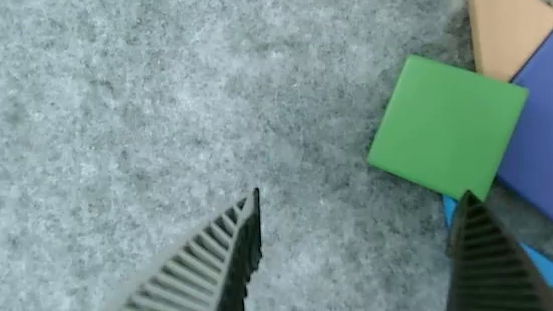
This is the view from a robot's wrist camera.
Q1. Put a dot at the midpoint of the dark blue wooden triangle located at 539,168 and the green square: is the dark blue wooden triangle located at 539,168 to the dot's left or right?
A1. right

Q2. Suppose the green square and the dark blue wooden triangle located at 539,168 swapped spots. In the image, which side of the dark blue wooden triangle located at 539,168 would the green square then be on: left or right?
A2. right

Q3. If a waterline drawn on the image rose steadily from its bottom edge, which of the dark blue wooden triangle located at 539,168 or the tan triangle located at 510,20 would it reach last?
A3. the tan triangle

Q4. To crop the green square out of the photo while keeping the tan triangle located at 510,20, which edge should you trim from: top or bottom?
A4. bottom

